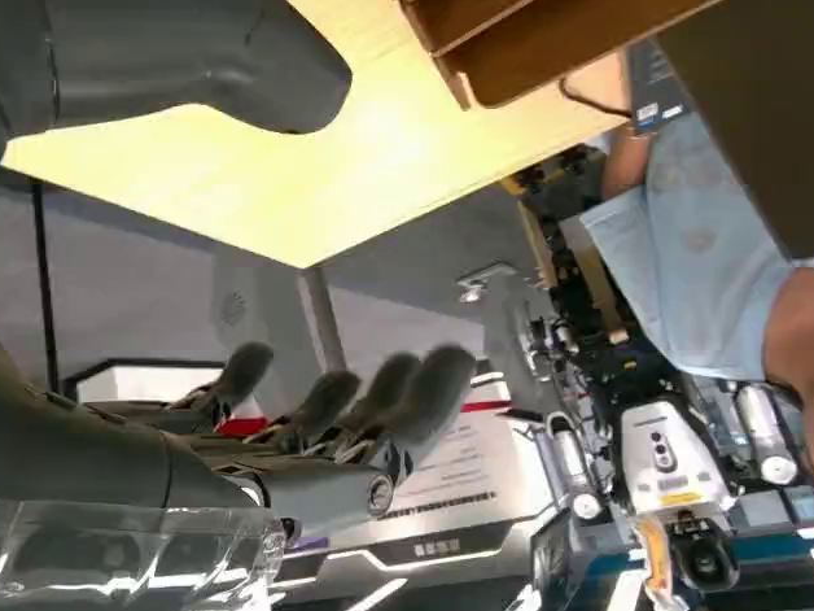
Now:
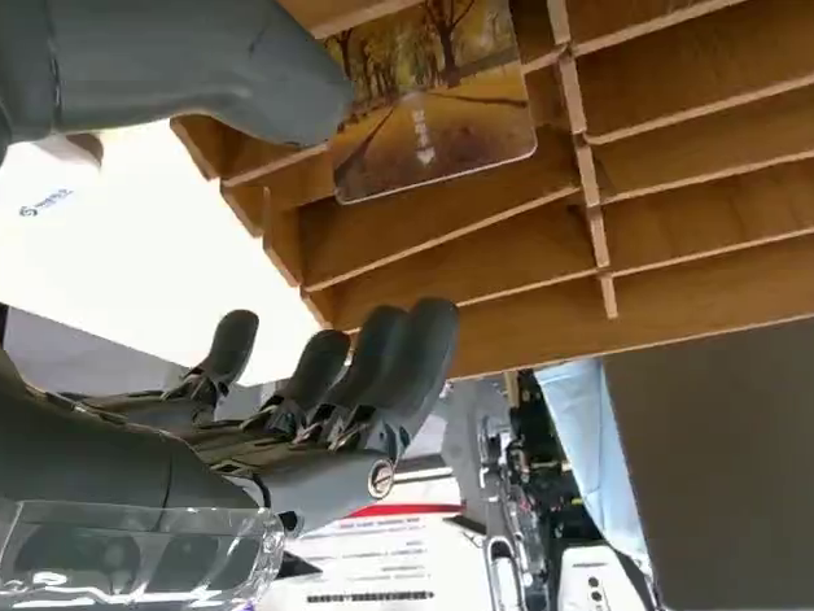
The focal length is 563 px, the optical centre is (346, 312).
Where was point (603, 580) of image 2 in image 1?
[665, 433]
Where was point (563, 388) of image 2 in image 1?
[610, 226]
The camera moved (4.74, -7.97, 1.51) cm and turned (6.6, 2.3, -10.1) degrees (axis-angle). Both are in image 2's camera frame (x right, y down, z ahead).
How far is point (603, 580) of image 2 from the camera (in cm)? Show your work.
In image 1: (665, 433)
Lens distortion: small
With the camera's turn undone = (665, 433) rotated by (-6.6, -2.3, 10.1) degrees = (615, 553)
Parallax in y = 553 - 580 = -27 px
Pixels from centre = 553 - 312 = 241 px
Depth = (focal length * move down - pixels from centre * move ahead) / parallax = (563 * (-7.97) - 241 * 1.51) / (-27) = (-4487.11 - 363.91) / (-27) = -4851.02 / (-27) = 179.7 cm
